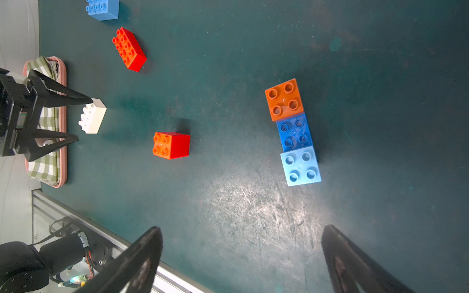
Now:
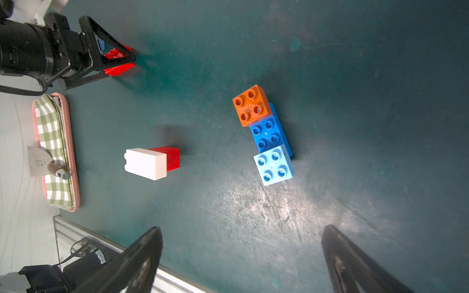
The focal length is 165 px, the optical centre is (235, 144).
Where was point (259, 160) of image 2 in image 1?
[287, 159]
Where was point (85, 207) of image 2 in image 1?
[71, 184]
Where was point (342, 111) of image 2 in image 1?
[376, 121]
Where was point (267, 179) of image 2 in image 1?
[293, 179]
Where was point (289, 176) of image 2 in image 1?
[318, 180]
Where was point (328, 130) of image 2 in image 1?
[359, 138]
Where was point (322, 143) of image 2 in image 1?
[350, 150]
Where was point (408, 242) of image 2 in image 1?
[427, 262]
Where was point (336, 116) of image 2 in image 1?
[369, 124]
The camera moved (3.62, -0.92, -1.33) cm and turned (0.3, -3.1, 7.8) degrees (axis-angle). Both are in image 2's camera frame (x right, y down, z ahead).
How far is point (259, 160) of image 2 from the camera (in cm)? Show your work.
Match in image 1: (287, 159)
Lens distortion: small
With the camera's turn undone = (287, 159) rotated by (-0.3, 3.1, -7.8) degrees = (299, 152)
Disparity in x = 299 - 259 = 40 px
Pixels from centre = 299 - 235 = 64 px
Depth = (focal length × move right - pixels from centre × move ahead) / disparity = (165 × 3.62 - 64 × (-1.33)) / 40 = (597.3 - (-85.12)) / 40 = 682.42 / 40 = 17.1 cm
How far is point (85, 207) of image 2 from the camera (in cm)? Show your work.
Match in image 1: (71, 184)
Lens distortion: small
With the camera's turn undone = (71, 184) rotated by (-0.3, 3.1, -7.8) degrees = (94, 203)
Disparity in x = 94 - 85 = 9 px, too small to triangulate
Estimated depth ≈ 45.2 cm
